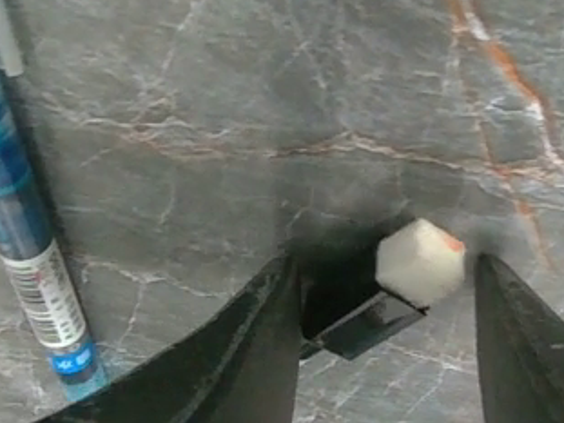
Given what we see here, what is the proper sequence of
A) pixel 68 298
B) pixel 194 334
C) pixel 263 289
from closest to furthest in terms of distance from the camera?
1. pixel 194 334
2. pixel 263 289
3. pixel 68 298

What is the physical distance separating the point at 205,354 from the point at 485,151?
5.5cm

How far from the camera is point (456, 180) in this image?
5.07 inches

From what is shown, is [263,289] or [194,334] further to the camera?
[263,289]

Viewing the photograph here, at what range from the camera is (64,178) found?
143mm

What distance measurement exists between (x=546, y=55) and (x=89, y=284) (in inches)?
4.09

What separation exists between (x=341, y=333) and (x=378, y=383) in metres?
0.038

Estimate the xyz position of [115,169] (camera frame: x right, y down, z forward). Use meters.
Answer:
(-0.028, -0.007, 0.139)

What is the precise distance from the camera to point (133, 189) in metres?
0.143

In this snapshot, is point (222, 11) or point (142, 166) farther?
point (142, 166)

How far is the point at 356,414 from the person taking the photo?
0.196 m

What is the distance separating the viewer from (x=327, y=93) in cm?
11.9

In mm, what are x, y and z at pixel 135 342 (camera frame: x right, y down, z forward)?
(-32, 29, 182)

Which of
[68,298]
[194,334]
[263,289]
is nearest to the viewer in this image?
[194,334]

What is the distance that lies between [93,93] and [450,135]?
0.184 ft

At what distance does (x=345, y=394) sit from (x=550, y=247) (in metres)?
0.071

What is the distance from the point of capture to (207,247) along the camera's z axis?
15.3 cm

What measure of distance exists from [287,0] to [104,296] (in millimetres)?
86

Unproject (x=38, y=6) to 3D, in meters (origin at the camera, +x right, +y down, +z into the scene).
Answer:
(-0.034, -0.029, 0.115)

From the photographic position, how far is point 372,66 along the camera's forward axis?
11.3 cm

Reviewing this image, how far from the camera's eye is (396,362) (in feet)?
0.573

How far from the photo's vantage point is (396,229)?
14.0 centimetres
